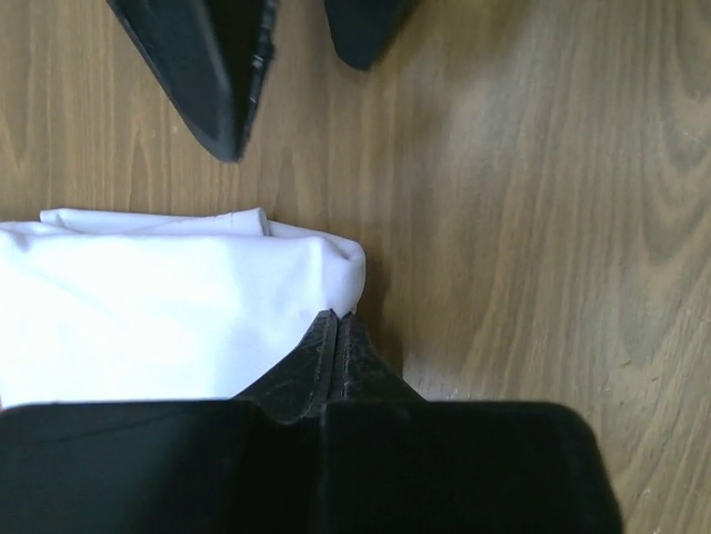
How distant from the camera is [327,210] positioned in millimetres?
170

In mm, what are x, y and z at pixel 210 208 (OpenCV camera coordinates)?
(-63, -28, 185)

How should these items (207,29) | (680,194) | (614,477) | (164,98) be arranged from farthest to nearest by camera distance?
1. (164,98)
2. (614,477)
3. (680,194)
4. (207,29)

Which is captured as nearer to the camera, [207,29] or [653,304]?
[207,29]

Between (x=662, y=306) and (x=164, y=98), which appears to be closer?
(x=662, y=306)

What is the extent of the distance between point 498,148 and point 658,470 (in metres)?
0.13

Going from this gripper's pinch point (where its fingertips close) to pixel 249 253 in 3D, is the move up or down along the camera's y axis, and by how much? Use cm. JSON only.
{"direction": "up", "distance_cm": 2.4}

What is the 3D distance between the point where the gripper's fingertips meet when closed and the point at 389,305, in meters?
0.03

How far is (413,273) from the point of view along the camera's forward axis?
0.16 m

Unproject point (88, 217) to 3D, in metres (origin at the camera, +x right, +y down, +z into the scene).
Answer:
(-0.125, -0.026, 0.199)

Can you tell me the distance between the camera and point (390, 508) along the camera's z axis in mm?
30

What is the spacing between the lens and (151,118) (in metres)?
0.19

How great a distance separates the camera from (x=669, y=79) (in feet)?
0.43

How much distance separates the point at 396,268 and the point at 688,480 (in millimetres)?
125

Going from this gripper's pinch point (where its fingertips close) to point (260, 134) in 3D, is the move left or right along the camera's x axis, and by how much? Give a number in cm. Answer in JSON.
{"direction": "left", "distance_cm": 3.3}

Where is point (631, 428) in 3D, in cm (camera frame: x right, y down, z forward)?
(9.6, 5.5, 15.1)

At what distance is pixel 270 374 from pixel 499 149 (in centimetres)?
10.8

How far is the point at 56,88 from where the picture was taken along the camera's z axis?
19.8 cm

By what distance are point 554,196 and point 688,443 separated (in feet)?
0.31

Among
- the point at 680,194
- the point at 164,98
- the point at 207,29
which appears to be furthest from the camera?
the point at 164,98

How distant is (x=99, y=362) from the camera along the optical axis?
0.20m

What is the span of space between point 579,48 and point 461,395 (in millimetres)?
126

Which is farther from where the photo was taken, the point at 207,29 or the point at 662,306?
the point at 662,306

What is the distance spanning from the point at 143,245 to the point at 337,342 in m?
0.11

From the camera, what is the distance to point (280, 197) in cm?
17.5

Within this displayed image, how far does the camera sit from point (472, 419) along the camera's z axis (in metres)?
0.03

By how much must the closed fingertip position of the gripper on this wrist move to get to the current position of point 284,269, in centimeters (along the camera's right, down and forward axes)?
(-2.2, -1.8, 1.3)
